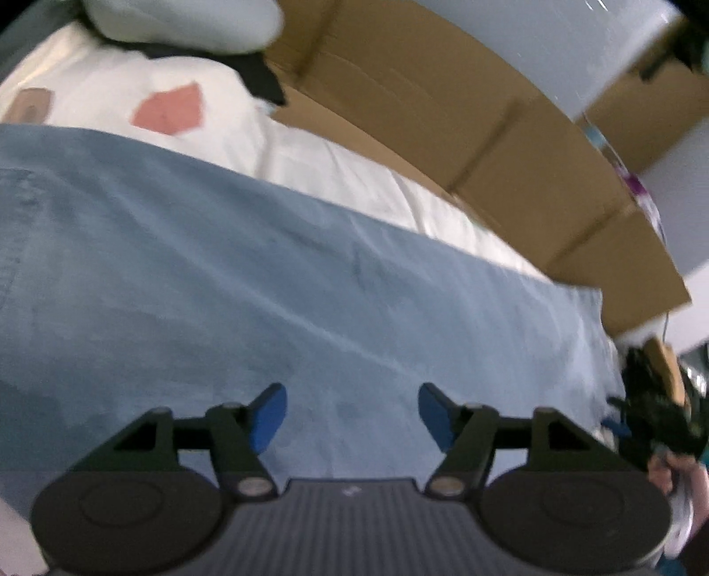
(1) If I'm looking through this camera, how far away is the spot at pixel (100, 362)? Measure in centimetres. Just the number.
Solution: 15.2
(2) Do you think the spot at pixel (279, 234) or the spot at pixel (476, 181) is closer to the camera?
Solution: spot at pixel (279, 234)
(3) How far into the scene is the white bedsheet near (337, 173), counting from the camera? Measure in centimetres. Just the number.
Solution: 34.0
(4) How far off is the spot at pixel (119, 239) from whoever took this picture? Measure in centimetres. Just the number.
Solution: 19.9
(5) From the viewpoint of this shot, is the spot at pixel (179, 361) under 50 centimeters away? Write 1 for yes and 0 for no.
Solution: 1
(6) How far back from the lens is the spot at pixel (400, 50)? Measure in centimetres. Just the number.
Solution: 33.8
